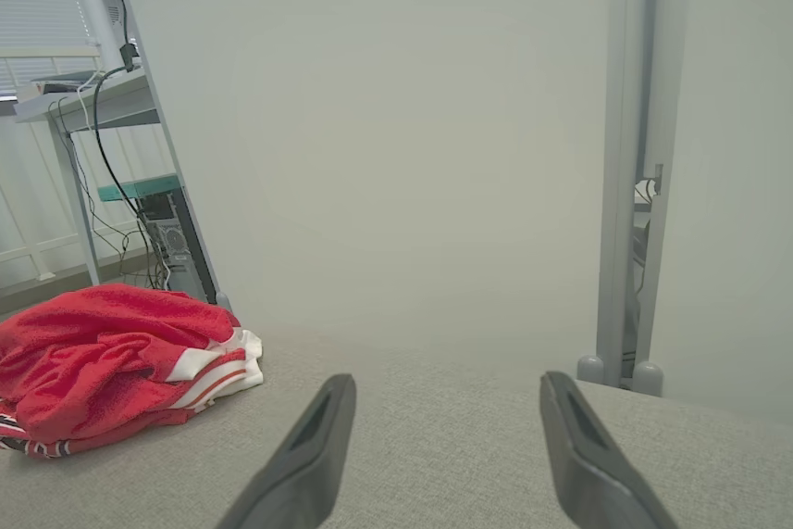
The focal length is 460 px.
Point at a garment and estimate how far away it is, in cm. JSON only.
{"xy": [113, 358], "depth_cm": 33.8}
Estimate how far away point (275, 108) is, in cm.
79.2
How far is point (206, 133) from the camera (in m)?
0.912
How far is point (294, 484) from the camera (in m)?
0.075
